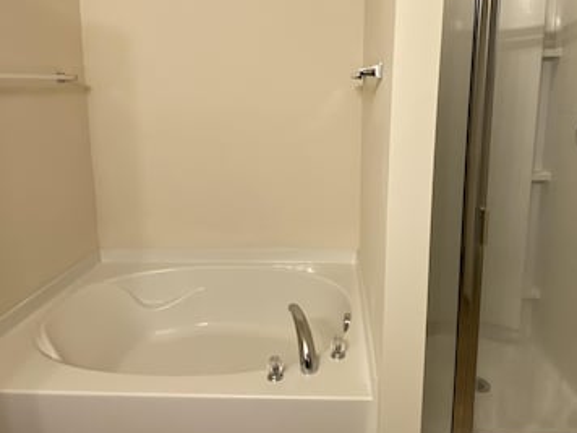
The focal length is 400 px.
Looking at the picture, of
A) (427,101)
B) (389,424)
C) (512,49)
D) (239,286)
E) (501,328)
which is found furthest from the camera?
(239,286)

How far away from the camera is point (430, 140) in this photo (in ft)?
3.02

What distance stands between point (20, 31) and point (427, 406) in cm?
212

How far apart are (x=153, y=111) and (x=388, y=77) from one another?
1395mm

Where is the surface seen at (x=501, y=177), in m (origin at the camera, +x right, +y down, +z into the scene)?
(0.91, -0.17, 1.60)

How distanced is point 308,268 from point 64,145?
1.29 meters

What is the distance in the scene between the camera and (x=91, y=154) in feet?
6.87

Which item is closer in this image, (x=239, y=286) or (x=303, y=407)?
(x=303, y=407)

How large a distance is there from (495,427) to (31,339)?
5.73 feet

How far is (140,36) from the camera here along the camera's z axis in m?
1.89

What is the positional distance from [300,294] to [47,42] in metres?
1.62

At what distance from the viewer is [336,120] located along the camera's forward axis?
6.32 feet

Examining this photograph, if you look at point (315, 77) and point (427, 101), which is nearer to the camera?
point (427, 101)

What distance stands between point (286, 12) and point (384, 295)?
1420 mm

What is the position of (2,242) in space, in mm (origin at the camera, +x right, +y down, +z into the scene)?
(-1043, 74, 1612)

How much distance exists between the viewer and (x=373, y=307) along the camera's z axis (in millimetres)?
1353

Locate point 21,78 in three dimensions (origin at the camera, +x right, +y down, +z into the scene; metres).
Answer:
(-0.98, -0.53, 1.52)

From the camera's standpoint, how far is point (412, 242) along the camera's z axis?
1.01 metres

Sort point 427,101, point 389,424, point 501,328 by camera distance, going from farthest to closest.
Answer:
1. point 501,328
2. point 389,424
3. point 427,101

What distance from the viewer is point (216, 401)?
1.34 m

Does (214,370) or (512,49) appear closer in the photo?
(512,49)

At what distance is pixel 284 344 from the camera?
209cm

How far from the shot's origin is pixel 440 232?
4.92 ft
